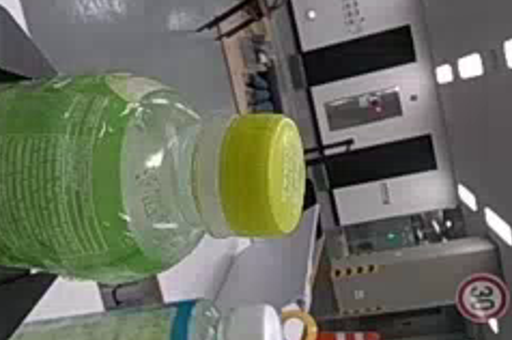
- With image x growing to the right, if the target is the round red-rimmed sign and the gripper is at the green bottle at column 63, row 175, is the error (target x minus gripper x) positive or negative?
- positive
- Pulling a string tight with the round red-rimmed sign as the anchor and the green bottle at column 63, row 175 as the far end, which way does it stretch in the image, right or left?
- left
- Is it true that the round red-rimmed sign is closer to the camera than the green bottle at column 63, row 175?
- no
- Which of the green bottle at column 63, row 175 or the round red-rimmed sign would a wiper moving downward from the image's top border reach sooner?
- the green bottle
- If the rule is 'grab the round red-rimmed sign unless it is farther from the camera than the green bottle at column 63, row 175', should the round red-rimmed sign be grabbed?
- no
